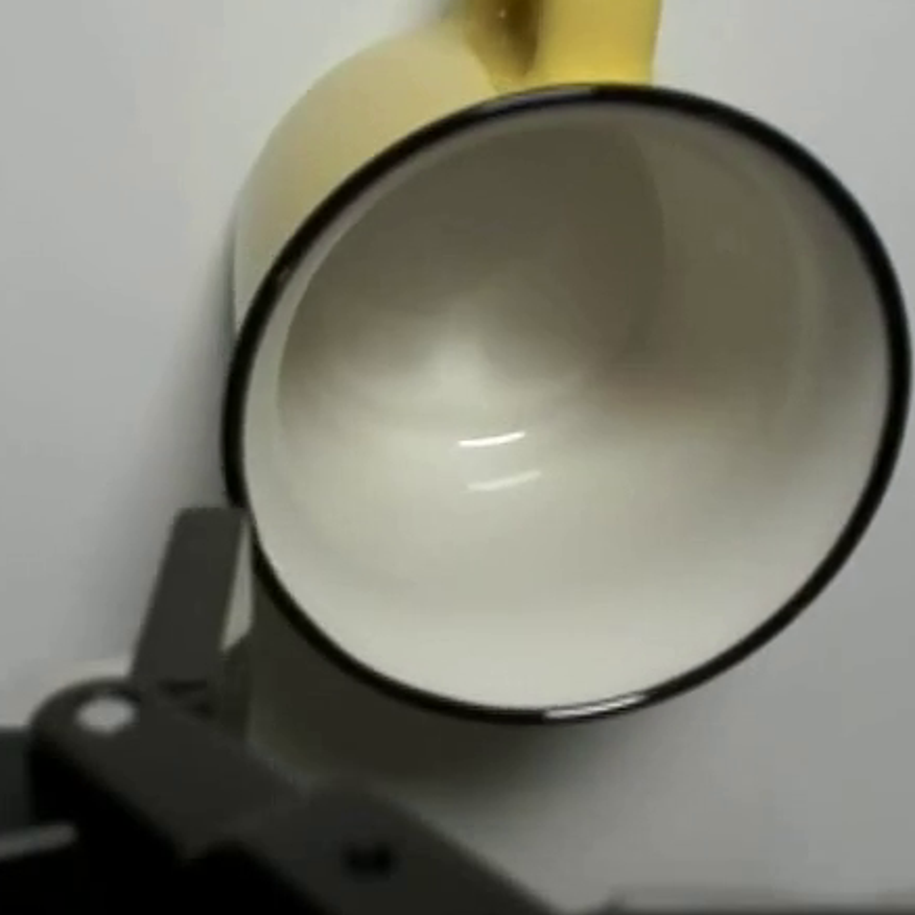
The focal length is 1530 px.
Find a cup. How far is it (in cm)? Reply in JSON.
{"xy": [573, 366], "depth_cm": 28.9}
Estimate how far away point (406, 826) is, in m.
0.096
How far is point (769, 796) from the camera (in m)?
0.351
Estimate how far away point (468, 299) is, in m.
0.288
